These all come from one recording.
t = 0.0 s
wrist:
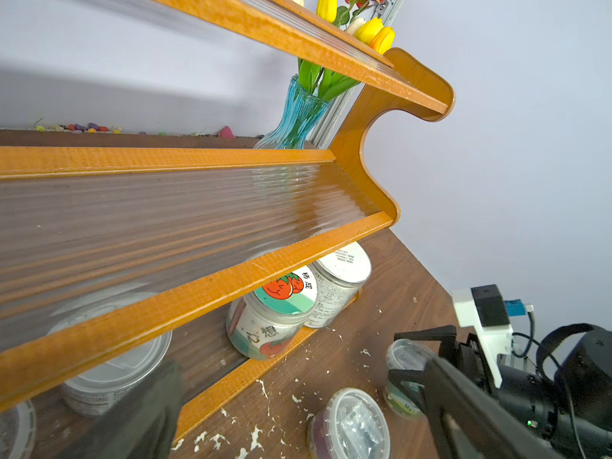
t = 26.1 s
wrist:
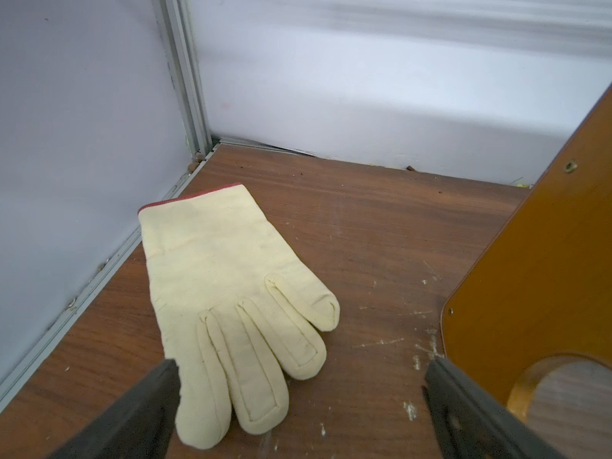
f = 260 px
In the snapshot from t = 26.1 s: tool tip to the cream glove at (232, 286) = 15.1 cm
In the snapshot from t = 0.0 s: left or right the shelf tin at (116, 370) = left
